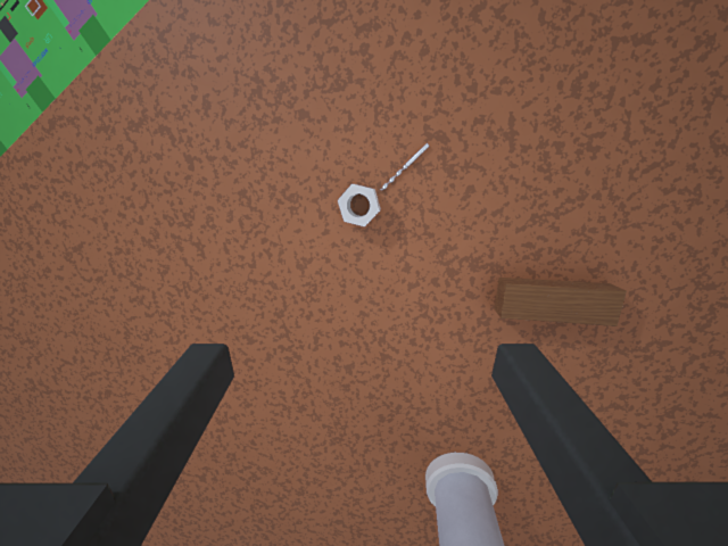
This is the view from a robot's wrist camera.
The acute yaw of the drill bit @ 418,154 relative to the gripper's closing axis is 43°.
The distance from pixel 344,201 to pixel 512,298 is 0.200 meters.
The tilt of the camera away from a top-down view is 17°.
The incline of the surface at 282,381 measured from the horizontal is 0°.
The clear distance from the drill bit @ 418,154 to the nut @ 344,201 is 0.005 meters.
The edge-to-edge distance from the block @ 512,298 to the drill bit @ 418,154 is 0.155 meters.
